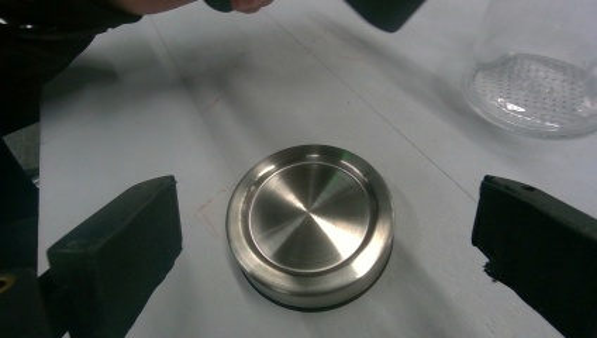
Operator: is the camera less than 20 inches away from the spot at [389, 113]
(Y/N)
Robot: Y
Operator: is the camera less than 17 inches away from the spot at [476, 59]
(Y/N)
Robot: Y
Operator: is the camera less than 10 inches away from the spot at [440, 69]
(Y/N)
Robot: Y
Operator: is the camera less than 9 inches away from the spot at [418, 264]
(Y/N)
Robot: Y
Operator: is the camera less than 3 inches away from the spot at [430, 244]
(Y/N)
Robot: N
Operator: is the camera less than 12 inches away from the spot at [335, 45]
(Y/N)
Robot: Y
